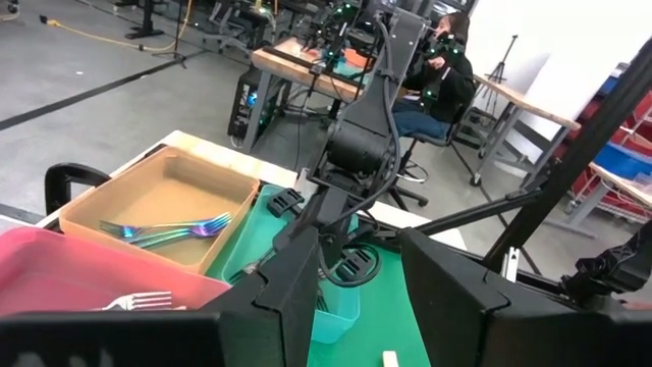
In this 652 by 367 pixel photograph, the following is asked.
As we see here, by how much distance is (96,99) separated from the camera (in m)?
2.441

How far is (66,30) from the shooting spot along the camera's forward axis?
330.0 cm

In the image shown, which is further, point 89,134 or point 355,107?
point 89,134

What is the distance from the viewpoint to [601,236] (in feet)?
11.347

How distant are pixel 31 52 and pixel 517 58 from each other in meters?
5.140

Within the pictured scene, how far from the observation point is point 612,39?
340.7cm

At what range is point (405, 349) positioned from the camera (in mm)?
492

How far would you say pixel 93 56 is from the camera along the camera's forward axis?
9.929 ft

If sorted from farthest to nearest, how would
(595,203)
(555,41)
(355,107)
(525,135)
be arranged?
1. (555,41)
2. (525,135)
3. (595,203)
4. (355,107)

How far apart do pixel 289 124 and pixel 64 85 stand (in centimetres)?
170.0

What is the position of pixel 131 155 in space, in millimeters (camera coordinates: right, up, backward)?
(-1228, 194, -2037)

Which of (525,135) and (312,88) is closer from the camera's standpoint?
(312,88)

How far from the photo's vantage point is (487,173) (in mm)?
3849

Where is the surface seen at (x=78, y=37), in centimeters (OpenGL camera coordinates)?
(-250.3, 149.3, -326.1)

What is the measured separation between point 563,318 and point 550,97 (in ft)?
14.891

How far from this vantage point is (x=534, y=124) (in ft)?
11.803

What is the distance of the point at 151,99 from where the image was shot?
2.741 meters

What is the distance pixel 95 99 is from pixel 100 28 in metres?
1.867

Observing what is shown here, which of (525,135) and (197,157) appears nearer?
(197,157)

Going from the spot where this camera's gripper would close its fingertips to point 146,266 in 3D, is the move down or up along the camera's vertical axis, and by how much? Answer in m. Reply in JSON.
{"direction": "down", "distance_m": 0.077}

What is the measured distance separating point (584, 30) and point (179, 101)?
4.272 meters

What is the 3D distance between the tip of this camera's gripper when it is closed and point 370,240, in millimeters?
579

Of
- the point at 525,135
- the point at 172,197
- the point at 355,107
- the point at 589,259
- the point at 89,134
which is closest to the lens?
the point at 355,107

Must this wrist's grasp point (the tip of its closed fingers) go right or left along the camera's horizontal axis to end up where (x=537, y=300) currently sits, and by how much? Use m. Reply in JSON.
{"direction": "right", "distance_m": 0.030}

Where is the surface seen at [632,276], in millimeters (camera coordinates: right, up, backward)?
(606, -180, -654)

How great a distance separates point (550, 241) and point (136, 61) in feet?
14.230

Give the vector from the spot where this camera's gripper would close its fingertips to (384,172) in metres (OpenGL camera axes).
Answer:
(0.054, 0.035, -0.272)
